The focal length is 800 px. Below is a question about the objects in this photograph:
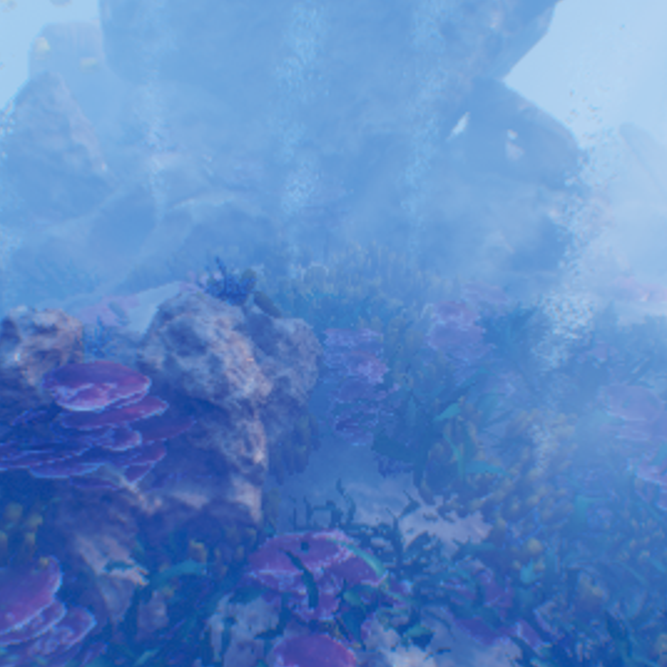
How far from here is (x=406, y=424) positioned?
9.92 meters

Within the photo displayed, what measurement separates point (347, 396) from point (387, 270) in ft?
24.4

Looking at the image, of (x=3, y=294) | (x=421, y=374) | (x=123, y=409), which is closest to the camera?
(x=123, y=409)

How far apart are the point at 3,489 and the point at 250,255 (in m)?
9.79

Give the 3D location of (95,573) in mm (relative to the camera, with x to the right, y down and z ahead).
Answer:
(-2228, 2275, 7369)

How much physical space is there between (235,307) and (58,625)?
3818 millimetres

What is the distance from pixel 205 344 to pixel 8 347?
6.13 ft

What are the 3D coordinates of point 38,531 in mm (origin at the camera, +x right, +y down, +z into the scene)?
(-2727, 1853, 7296)

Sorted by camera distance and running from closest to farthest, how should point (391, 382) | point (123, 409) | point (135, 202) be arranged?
point (123, 409) < point (391, 382) < point (135, 202)

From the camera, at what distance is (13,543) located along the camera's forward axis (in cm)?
731

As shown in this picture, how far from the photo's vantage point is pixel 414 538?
8996 millimetres

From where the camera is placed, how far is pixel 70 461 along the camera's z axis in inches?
288

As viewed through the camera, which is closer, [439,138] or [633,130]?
[439,138]

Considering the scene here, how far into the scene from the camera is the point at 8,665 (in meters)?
6.72

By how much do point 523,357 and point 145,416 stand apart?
6.31 meters

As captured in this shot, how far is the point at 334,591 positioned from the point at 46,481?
303 centimetres

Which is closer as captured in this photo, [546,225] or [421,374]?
[421,374]

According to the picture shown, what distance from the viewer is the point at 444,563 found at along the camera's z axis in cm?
895

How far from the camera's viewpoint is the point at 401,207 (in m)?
20.1

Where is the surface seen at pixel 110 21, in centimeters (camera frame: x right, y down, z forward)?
(-642, -890, 2356)

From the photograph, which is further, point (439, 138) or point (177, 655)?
point (439, 138)

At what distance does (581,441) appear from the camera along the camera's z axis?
10659mm

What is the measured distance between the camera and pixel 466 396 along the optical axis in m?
11.5
